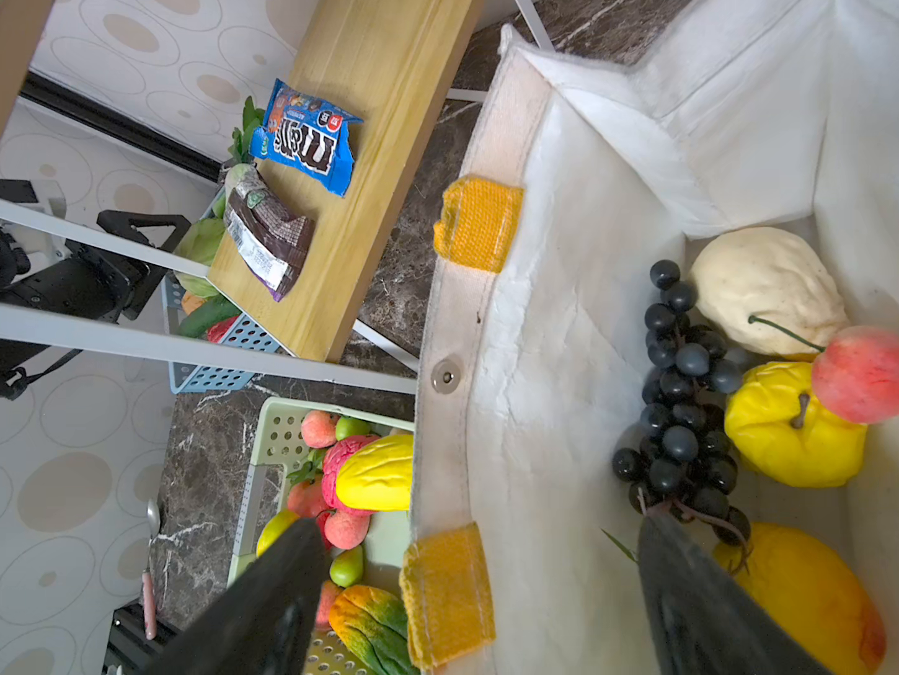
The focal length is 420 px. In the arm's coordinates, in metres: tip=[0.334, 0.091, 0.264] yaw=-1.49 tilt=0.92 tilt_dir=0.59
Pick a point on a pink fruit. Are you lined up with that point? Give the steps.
Pink fruit: at (873, 374)
Spot straight below the gripper: (646, 474)
Gap right in the picture ≈ 0.105 m
Gap up in the picture ≈ 0.043 m
Picture right, in the arm's axes = (cos(yaw), sin(yaw)) = (cos(-1.49), sin(-1.49)) = (0.081, -0.997)
Picture up, in the arm's axes = (-sin(yaw), cos(yaw)) = (0.997, 0.081)
Move = gap right · picture right + gap up · picture up = 0.105 · (0.081, -0.997) + 0.043 · (0.997, 0.081) = (0.051, -0.101) m
Target = tip + move = (0.334, 0.091) + (0.051, -0.101) = (0.385, -0.010) m
Distance to move = √(0.051² + (-0.101)²) = 0.113 m
Lined up (within 0.02 m)? 0.113 ≥ 0.02, so no
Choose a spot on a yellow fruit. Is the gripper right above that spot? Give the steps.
Yellow fruit: at (811, 454)
Spot straight below the gripper: (646, 474)
Gap right in the picture ≈ 0.080 m
Gap up in the picture ≈ 0.011 m
Picture right, in the arm's axes = (cos(yaw), sin(yaw)) = (cos(-1.49), sin(-1.49)) = (0.081, -0.997)
Picture up, in the arm's axes = (-sin(yaw), cos(yaw)) = (0.997, 0.081)
Move = gap right · picture right + gap up · picture up = 0.080 · (0.081, -0.997) + 0.011 · (0.997, 0.081) = (0.017, -0.079) m
Target = tip + move = (0.334, 0.091) + (0.017, -0.079) = (0.351, 0.012) m
Distance to move = √(0.017² + (-0.079)²) = 0.081 m
Lined up (within 0.02 m)? 0.081 ≥ 0.02, so no
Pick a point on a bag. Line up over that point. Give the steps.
Bag: at (786, 110)
Spot straight below the gripper: (646, 474)
Gap right in the picture ≈ 0.093 m
Gap up in the picture ≈ 0.152 m
Picture right, in the arm's axes = (cos(yaw), sin(yaw)) = (cos(-1.49), sin(-1.49)) = (0.081, -0.997)
Picture up, in the arm's axes = (-sin(yaw), cos(yaw)) = (0.997, 0.081)
Move = gap right · picture right + gap up · picture up = 0.093 · (0.081, -0.997) + 0.152 · (0.997, 0.081) = (0.159, -0.080) m
Target = tip + move = (0.334, 0.091) + (0.159, -0.080) = (0.493, 0.011) m
Distance to move = √(0.159² + (-0.080)²) = 0.178 m
Already lined up (within 0.02 m)? 0.178 ≥ 0.02, so no
